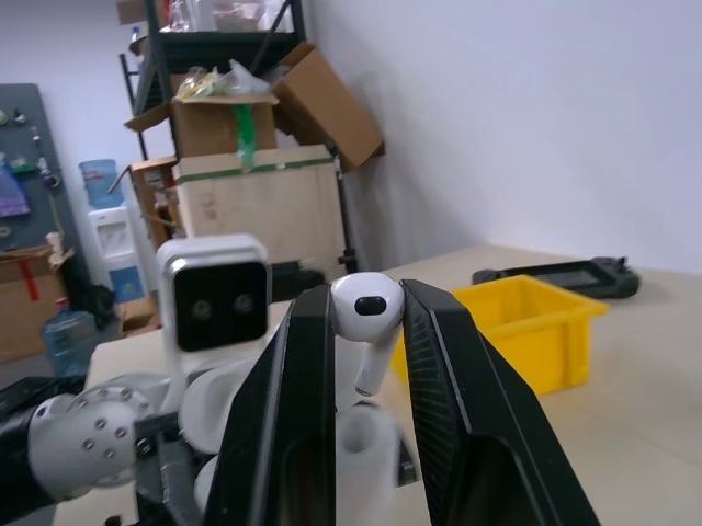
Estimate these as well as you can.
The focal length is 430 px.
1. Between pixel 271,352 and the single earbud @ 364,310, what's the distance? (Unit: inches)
1.2 in
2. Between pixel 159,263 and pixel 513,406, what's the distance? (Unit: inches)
6.0 in
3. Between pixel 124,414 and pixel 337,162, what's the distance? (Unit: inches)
38.9 in
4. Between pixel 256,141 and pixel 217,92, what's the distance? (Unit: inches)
5.5 in
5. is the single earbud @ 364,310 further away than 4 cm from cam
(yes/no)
Yes
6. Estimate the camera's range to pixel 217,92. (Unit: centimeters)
97.1 cm
